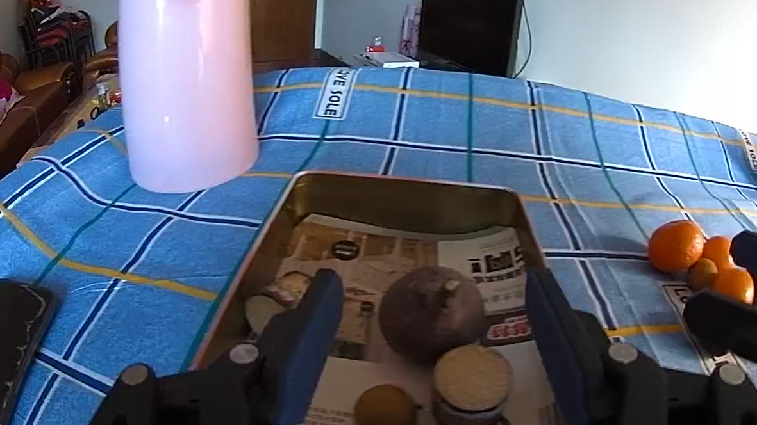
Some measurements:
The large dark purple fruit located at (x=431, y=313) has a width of 5 cm.
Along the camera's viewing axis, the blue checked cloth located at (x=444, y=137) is 42 cm out.
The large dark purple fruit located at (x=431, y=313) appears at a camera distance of 16 cm.
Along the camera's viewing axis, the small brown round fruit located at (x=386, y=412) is 13 cm out.
